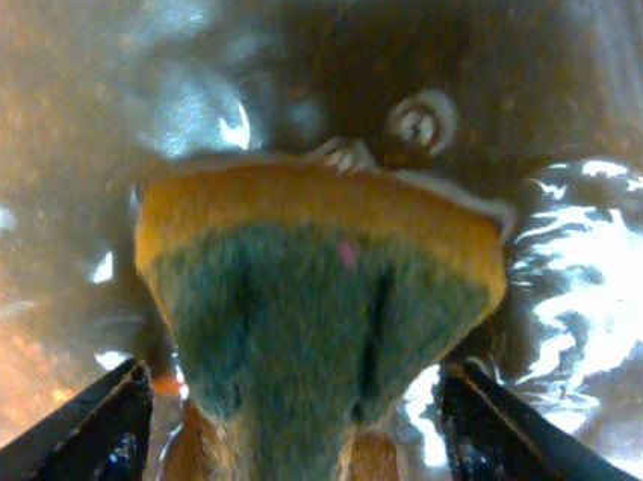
Operator: Distance between end-effector fingertips and the sponge at pixel column 324, row 285 in inches? Tell me briefly.
Robot: 1.3 inches away.
